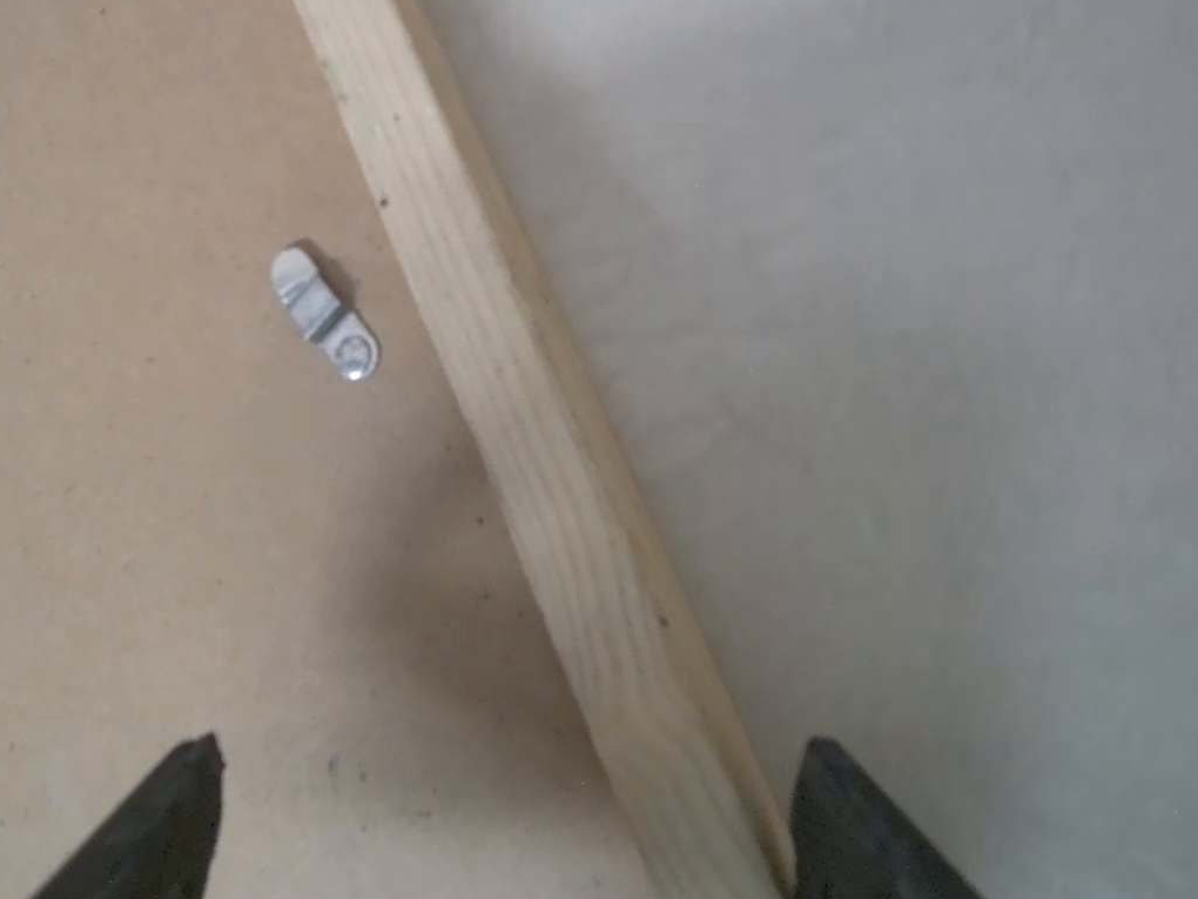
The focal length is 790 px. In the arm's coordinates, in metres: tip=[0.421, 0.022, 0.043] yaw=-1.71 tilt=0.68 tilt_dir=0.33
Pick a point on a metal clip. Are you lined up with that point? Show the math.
Metal clip: at (325, 316)
Where the gripper would land, going straight down: (554, 729)
Offset right in the image ≈ -0.037 m
Offset up in the image ≈ 0.059 m
Image right, in the arm's axes = (cos(yaw), sin(yaw)) = (cos(-1.71), sin(-1.71)) = (-0.139, -0.990)
Image up, in the arm's axes = (-sin(yaw), cos(yaw)) = (0.990, -0.139)
Move = offset right · image right + offset up · image up = -0.037 · (-0.139, -0.990) + 0.059 · (0.990, -0.139) = (0.064, 0.028) m
Target = tip + move = (0.421, 0.022) + (0.064, 0.028) = (0.485, 0.050) m
Distance to move = √(0.064² + 0.028²) = 0.070 m
Lined up (within 0.02 m)? 0.070 ≥ 0.02, so no
